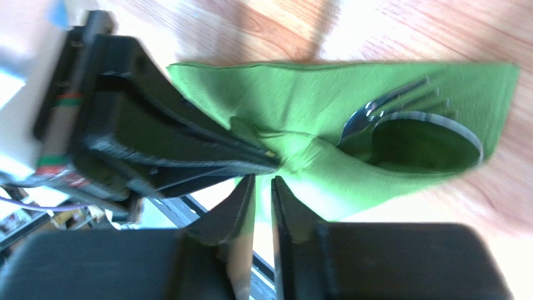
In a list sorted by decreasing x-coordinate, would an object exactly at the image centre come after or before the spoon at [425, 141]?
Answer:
after
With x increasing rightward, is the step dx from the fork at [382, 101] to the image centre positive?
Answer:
no
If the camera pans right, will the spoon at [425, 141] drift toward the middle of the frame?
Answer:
yes
